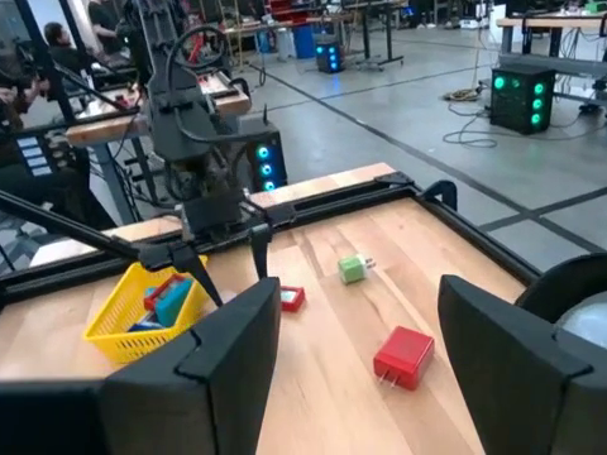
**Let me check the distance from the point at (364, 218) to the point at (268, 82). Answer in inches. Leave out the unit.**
223.8

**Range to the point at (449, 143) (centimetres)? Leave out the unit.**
328.2

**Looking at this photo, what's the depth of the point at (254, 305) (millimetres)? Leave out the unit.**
87

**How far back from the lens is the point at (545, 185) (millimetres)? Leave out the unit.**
2471

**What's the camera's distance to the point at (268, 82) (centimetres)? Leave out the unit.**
599.1

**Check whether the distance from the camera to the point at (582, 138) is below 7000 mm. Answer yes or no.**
yes

